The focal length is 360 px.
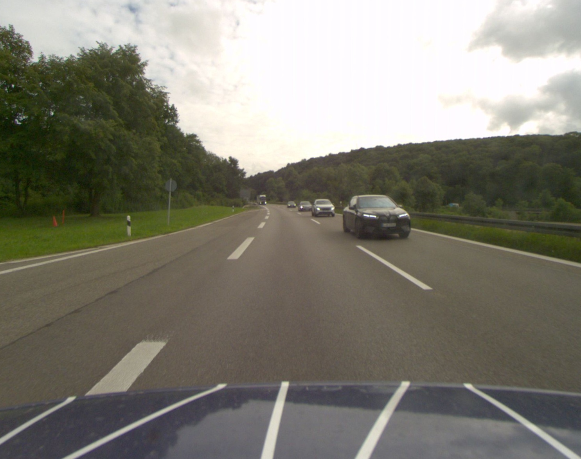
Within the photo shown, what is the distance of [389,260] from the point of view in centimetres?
964

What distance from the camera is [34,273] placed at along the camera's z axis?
8833 millimetres

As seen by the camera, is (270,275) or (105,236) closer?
(270,275)

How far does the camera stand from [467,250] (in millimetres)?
11059

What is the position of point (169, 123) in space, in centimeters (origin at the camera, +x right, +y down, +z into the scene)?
(-1675, -1477, 4828)

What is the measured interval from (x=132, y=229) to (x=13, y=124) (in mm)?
15433

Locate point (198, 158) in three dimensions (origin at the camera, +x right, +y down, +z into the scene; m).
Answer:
(-15.69, -12.19, 59.92)

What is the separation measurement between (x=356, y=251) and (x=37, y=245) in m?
12.6

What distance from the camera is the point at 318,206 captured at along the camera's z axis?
3546 centimetres

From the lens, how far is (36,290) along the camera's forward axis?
712cm

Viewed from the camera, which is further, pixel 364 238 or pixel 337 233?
pixel 337 233

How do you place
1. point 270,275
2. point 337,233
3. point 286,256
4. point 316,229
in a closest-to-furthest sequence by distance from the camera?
point 270,275, point 286,256, point 337,233, point 316,229

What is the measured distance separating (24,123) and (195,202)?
3602 centimetres

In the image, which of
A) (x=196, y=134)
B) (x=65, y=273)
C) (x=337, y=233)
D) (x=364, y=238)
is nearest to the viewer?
(x=65, y=273)

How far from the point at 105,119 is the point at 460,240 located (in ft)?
85.5

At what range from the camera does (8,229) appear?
22.4 meters

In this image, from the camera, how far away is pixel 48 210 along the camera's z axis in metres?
33.2

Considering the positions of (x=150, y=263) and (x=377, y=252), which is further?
(x=377, y=252)

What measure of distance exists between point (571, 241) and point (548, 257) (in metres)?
0.69

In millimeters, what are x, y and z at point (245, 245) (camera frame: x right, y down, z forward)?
(-1715, 595, 13490)

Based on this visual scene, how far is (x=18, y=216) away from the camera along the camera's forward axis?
30.2m

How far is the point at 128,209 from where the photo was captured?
137 ft

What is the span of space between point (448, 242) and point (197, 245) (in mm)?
9359
